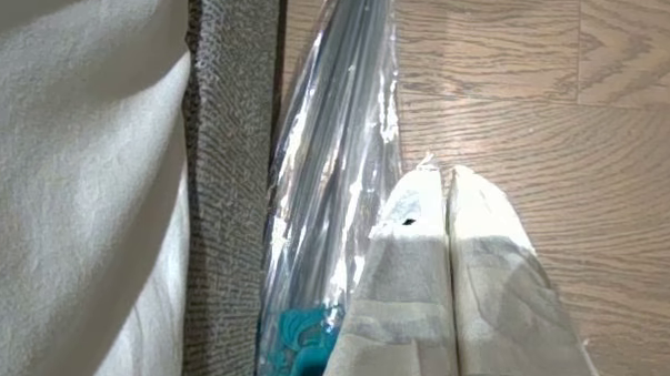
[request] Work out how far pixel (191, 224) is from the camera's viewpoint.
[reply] 32.1 cm
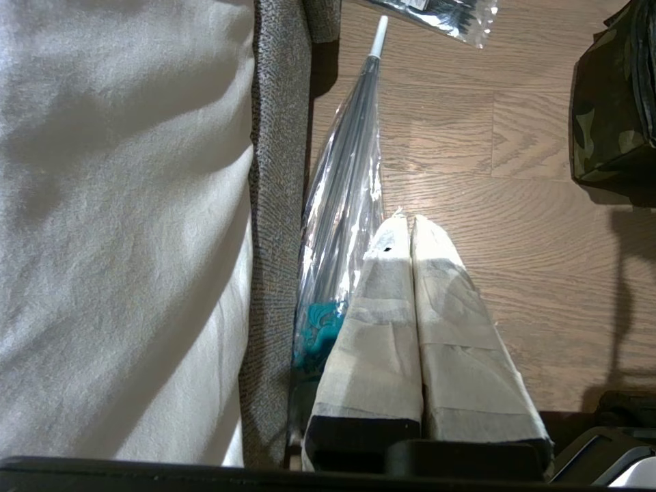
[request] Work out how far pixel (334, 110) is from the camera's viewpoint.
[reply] 66.6 cm
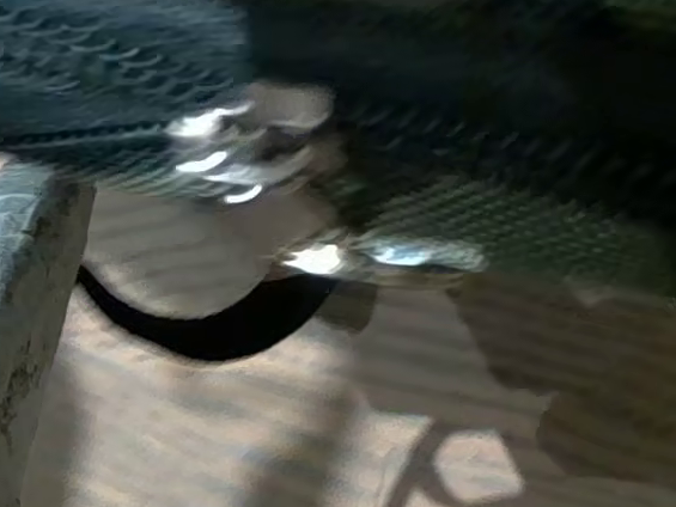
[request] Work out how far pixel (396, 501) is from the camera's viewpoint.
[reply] 25.4 cm
